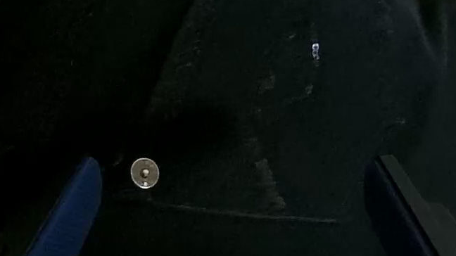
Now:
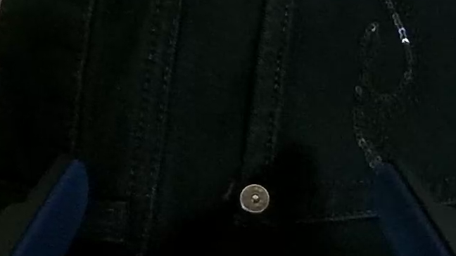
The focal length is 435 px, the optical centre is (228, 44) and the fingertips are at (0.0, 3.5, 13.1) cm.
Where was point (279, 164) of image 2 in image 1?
[170, 143]
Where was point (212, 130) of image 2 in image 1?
[115, 92]
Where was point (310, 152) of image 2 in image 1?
[202, 139]
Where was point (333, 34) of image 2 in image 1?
[254, 30]
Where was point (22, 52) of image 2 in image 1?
out of view
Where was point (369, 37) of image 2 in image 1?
[285, 43]
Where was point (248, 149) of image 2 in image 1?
[144, 120]
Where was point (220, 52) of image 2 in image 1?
[144, 14]
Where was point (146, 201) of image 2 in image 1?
[34, 150]
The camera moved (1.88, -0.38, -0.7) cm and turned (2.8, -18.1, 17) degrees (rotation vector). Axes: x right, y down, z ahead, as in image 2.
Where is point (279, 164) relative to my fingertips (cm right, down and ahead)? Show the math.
In image 1: (170, 143)
Lens distortion: small
Without the rotation = (170, 143) rotated by (-2.8, 18.1, -17) degrees = (343, 160)
Disparity in x = 343 − 279 = 64 px
Pixels from centre = 343 − 228 = 115 px
Depth = (focal length × move right − pixels from centre × move ahead) / disparity = (435 × 1.88 − 115 × (-0.7)) / 64 = (817.8 − (-80.5)) / 64 = 898.3 / 64 = 14.0 cm
Right of the camera = (x − centre x) × depth / focal length = (279 − 228) × 14.0 / 435 = 1.6 cm
Down from the camera = (y − centre y) × depth / focal length = (164 − 44) × 14.0 / 435 = 3.9 cm
Offset = (right, down, depth) − fingertips = (1.6, 3.9, 14.0) − (0.0, 3.5, 13.1) = (1.6, 0.4, 0.9) cm
Would closing now pinch that exact spot? maybe
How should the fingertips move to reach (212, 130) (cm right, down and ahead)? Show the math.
In image 1: (115, 92)
Lens distortion: small
Without the rotation = (115, 92) rotated by (-2.8, 18.1, -17) degrees = (274, 122)
Disparity in x = 274 − 212 = 62 px
Pixels from centre = 274 − 228 = 46 px
Depth = (focal length × move right − pixels from centre × move ahead) / disparity = (435 × 1.88 − 46 × (-0.7)) / 62 = (817.8 − (-32.2)) / 62 = 850 / 62 = 13.7 cm
Right of the camera = (x − centre x) × depth / focal length = (212 − 228) × 13.7 / 435 = -0.5 cm
Down from the camera = (y − centre y) × depth / focal length = (130 − 44) × 13.7 / 435 = 2.7 cm
Offset = (right, down, depth) − fingertips = (-0.5, 2.7, 13.7) − (0.0, 3.5, 13.1) = (-0.5, -0.8, 0.6) cm
Would closing now pinch that exact spot? maybe
